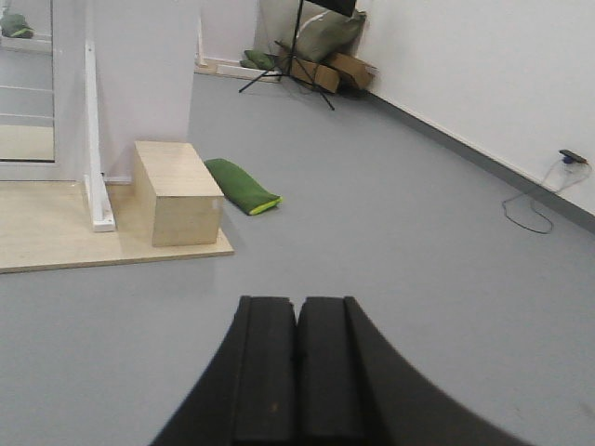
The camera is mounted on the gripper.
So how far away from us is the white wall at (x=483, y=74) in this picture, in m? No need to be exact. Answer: 3.31 m
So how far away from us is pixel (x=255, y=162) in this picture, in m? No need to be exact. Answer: 2.57 m
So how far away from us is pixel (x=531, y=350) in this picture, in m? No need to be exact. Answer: 1.62 m
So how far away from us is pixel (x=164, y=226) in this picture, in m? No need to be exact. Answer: 1.59 m
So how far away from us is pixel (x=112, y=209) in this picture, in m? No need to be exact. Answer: 1.76 m
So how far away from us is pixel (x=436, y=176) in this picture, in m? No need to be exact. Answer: 3.00 m
